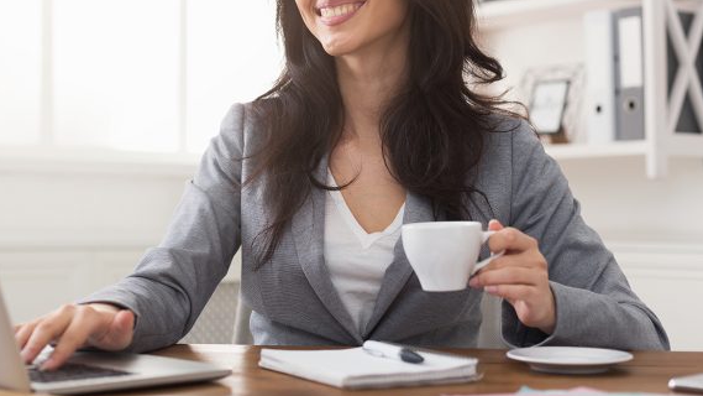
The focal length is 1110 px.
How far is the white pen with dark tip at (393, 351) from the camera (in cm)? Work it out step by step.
Endpoints: (362, 344), (424, 359)
True span ≈ 6.8 cm
Span in pixels = √((424 - 362)² + (359 - 344)²) = 64 px
Distance = focal length × true span / span in pixels = 1110 × 6.8 / 64 = 117.9 cm
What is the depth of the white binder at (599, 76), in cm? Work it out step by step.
Endpoints: (598, 10), (600, 144)
True span ≈ 34.4 cm
Span in pixels = √((600 - 598)² + (144 - 10)²) = 134 px
Distance = focal length × true span / span in pixels = 1110 × 34.4 / 134 = 285.0 cm
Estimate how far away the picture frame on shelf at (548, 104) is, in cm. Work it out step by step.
Endpoints: (552, 65), (552, 143)
True span ≈ 22.0 cm
Span in pixels = 143 - 65 = 78 px
Distance = focal length × true span / span in pixels = 1110 × 22.0 / 78 = 313.1 cm
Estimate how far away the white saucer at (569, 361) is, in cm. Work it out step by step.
Endpoints: (507, 358), (633, 358)
True span ≈ 13.2 cm
Span in pixels = 633 - 507 = 126 px
Distance = focal length × true span / span in pixels = 1110 × 13.2 / 126 = 116.3 cm
